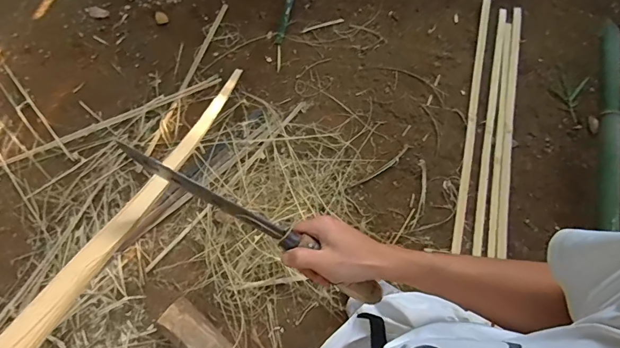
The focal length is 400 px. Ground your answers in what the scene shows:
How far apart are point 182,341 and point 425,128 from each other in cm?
119.6

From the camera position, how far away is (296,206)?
152.3cm

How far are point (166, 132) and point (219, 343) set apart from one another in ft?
2.877

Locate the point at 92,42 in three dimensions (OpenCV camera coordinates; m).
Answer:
(-1.022, -0.619, 1.881)

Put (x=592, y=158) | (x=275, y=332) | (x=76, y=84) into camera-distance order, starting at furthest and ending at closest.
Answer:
1. (x=76, y=84)
2. (x=592, y=158)
3. (x=275, y=332)

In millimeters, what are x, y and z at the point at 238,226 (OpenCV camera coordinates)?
(-273, 200, 1521)

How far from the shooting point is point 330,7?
6.190 ft

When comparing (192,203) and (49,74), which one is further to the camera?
(49,74)

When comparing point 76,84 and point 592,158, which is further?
point 76,84

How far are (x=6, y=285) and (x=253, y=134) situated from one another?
3.662ft

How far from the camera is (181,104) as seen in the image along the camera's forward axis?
1721mm

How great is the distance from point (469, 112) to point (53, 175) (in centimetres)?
174.7

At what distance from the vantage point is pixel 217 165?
161.6 centimetres

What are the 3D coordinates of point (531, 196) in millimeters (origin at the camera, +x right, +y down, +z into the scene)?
(850, 87, 1539)

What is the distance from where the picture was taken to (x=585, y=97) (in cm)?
164.1

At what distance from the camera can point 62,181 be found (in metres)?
1.654

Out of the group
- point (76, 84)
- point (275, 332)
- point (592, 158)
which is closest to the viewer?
point (275, 332)

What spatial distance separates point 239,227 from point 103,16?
1.283 meters

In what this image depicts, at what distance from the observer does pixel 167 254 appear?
153.4 centimetres

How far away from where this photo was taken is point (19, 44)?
1875 millimetres

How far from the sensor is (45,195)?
1.641m

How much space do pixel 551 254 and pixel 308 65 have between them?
58.85 inches

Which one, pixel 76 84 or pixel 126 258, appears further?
pixel 76 84
